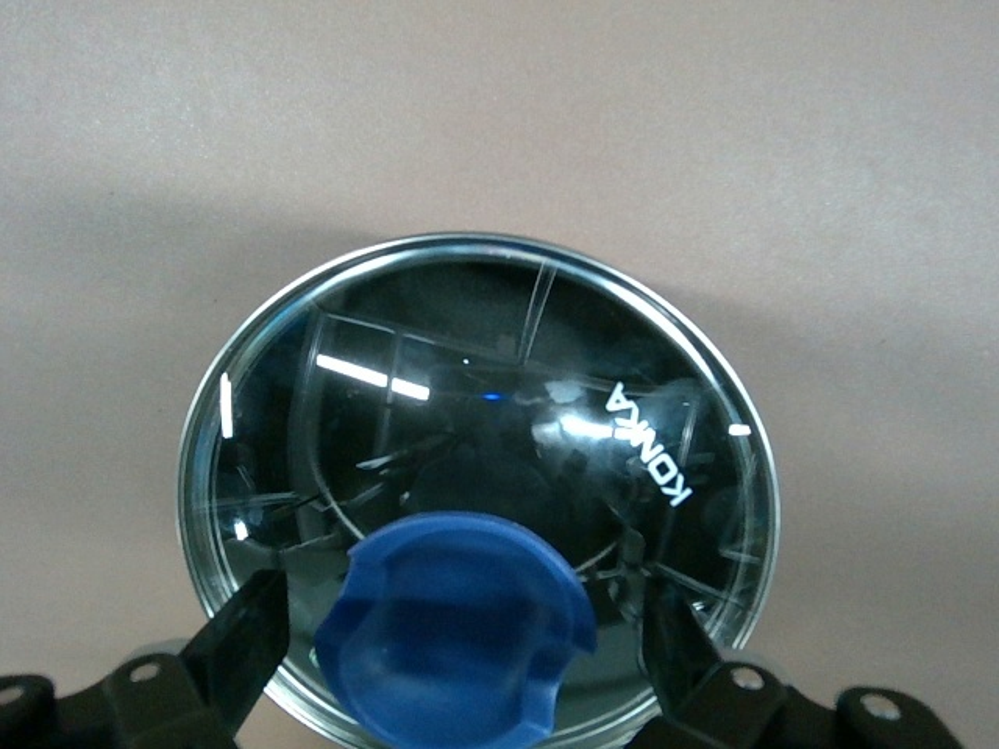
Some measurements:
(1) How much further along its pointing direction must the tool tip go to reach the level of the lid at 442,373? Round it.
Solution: 2 inches
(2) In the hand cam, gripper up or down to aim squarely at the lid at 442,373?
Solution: up
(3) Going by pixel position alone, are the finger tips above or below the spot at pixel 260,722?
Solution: above
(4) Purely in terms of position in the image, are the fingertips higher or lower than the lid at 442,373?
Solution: lower
